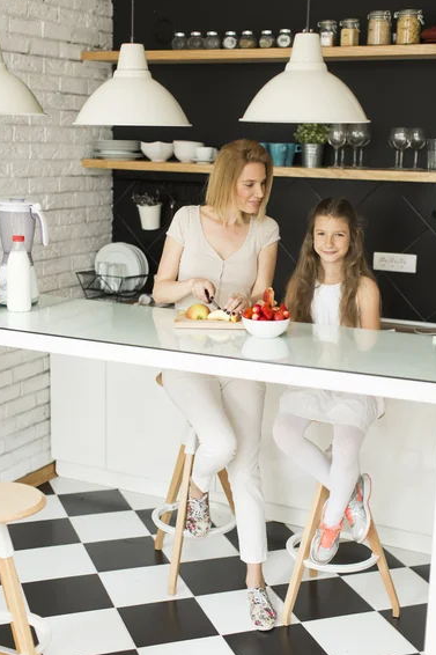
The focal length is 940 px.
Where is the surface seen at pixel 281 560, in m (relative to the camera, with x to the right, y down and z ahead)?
(0.23, 0.85, 3.43)

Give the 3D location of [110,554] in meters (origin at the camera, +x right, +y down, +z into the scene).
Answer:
(-0.39, 0.83, 3.45)

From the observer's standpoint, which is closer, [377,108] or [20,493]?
[20,493]

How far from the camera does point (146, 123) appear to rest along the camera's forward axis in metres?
2.63

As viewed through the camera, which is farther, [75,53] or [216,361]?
[75,53]

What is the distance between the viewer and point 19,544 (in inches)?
139

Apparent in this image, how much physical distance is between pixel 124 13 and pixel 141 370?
1.78 m

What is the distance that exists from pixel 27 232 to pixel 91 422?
1241 millimetres

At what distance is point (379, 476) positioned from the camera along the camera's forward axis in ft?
11.4

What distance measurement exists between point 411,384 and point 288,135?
229 centimetres

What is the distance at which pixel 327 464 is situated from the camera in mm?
2999

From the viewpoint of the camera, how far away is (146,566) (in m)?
3.37

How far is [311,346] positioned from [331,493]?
1.91ft

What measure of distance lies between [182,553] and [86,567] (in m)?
0.37

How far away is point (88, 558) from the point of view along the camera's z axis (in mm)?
3413

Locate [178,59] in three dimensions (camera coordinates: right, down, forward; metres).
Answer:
(-0.17, -1.19, 4.17)

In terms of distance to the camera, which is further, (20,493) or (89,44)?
(89,44)

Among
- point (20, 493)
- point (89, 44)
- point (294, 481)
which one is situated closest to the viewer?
point (20, 493)

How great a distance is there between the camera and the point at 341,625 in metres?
2.99

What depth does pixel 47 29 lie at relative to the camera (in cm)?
404

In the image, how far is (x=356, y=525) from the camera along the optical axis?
9.66 feet

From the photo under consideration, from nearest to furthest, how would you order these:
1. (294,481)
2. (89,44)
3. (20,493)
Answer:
1. (20,493)
2. (294,481)
3. (89,44)

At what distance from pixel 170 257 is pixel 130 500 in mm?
1159
